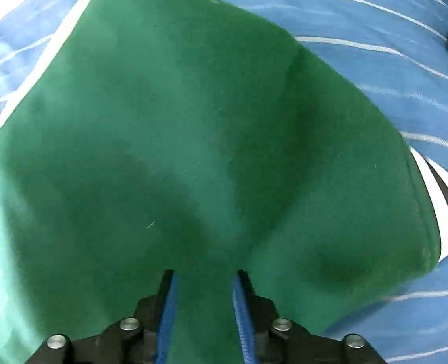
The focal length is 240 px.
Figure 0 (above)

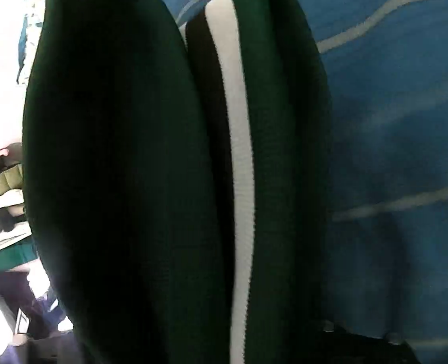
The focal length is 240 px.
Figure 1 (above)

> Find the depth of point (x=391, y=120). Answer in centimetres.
Looks like 7.9 cm.
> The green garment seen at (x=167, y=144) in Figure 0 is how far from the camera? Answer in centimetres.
I'd estimate 13.5 cm.
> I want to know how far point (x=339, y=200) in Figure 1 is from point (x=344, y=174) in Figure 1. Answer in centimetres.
Straight line: 1.3 cm.
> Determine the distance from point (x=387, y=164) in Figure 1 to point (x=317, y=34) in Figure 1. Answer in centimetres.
Looks like 6.1 cm.
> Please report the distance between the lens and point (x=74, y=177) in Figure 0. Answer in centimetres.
Approximately 14.1 cm.
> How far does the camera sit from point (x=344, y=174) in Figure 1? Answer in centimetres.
9.8 cm, roughly.
